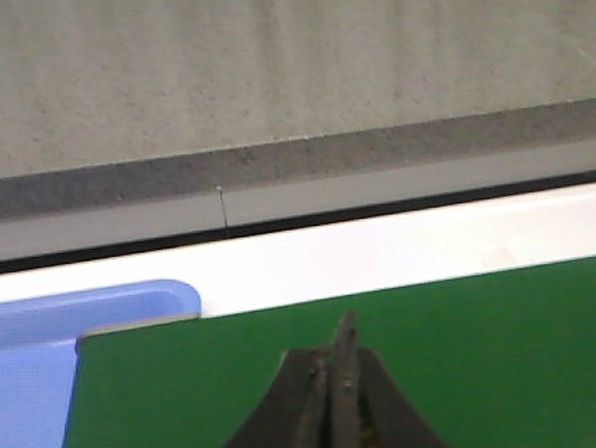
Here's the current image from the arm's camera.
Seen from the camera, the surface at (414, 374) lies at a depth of 39.8cm.
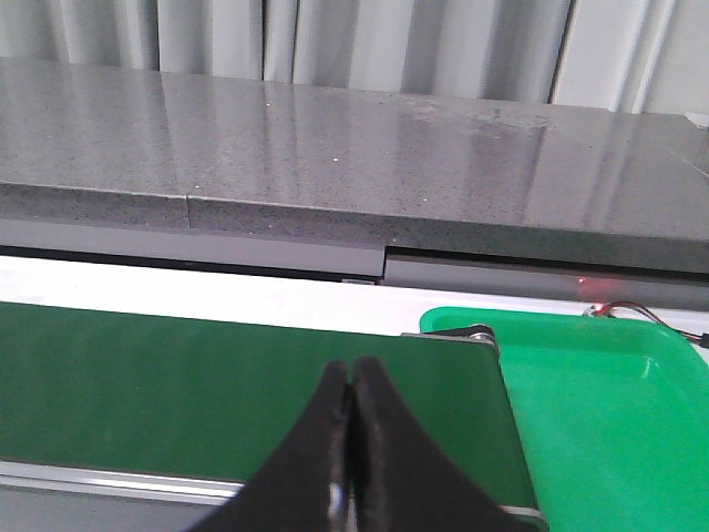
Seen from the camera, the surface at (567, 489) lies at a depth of 40.3cm.
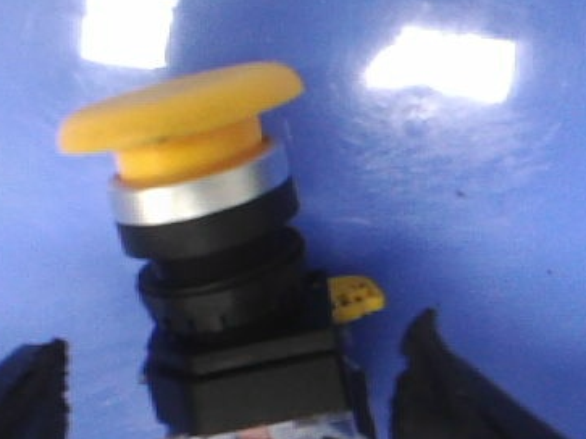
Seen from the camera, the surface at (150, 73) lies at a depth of 14.2cm.
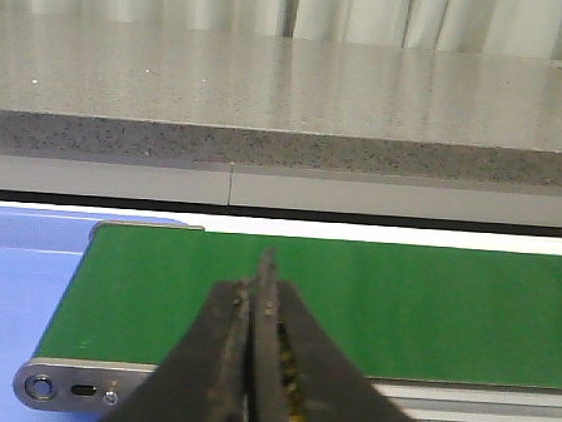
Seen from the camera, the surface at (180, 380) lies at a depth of 8.0cm.
